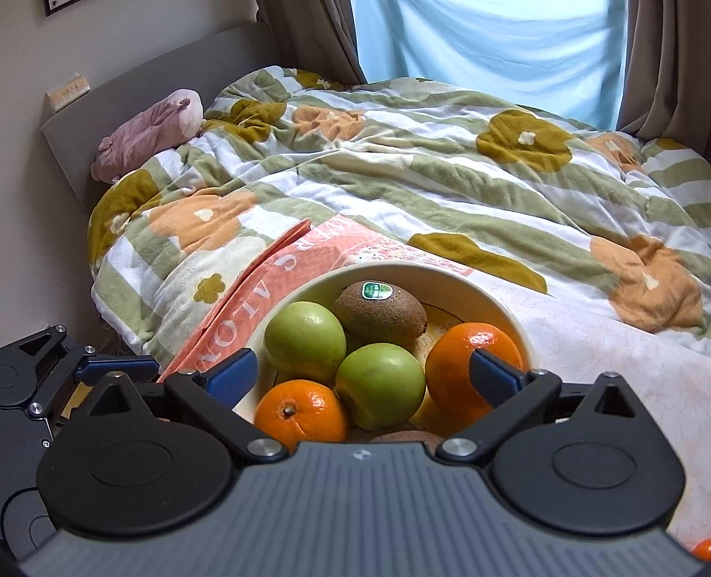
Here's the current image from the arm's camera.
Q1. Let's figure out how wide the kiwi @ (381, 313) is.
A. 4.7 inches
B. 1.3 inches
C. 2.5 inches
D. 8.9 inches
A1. C.

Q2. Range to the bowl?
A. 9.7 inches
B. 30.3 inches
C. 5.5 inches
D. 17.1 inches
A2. A.

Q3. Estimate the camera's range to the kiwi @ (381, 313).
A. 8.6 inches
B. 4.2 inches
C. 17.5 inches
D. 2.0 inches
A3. A.

